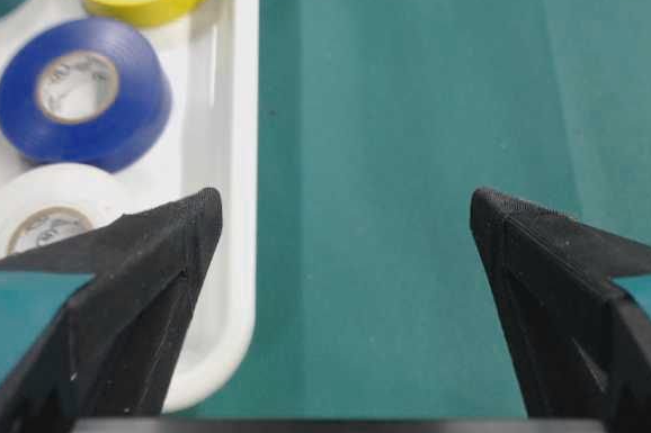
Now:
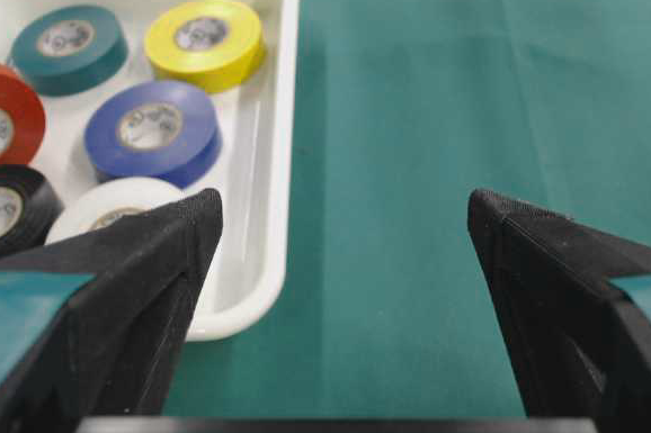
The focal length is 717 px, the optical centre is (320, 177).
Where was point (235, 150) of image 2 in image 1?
[187, 111]
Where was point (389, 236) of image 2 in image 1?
[381, 233]
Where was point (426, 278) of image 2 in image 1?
[426, 291]
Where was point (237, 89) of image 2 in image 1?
[186, 19]
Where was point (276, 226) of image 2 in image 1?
[241, 258]
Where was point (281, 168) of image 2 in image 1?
[244, 169]
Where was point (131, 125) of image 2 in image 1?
[53, 82]
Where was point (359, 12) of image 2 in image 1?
out of view
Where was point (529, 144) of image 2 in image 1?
[555, 100]
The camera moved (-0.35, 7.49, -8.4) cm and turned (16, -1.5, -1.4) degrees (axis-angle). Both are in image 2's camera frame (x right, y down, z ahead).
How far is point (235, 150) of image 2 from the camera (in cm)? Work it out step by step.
Same point in image 1: (187, 111)
Lens distortion: small
Corrected for the turn = (187, 111) rotated by (-16, 1.5, 1.4) degrees = (204, 310)
Disparity in y = 310 - 150 = 160 px
Pixels from centre = 310 - 177 = 133 px
Depth = (focal length × move down - pixels from centre × move ahead) / disparity = (717 × 7.49 - 133 × (-8.4)) / 160 = (5370.33 - (-1117.2)) / 160 = 6487.53 / 160 = 40.5 cm
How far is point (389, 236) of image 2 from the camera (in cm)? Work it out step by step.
Same point in image 1: (381, 233)
Lens distortion: small
Corrected for the turn = (381, 233) rotated by (-16, 1.5, 1.4) degrees = (401, 447)
Disparity in y = 447 - 236 = 211 px
Pixels from centre = 447 - 177 = 270 px
Depth = (focal length × move down - pixels from centre × move ahead) / disparity = (717 × 7.49 - 270 × (-8.4)) / 211 = (5370.33 - (-2268)) / 211 = 7638.33 / 211 = 36.2 cm
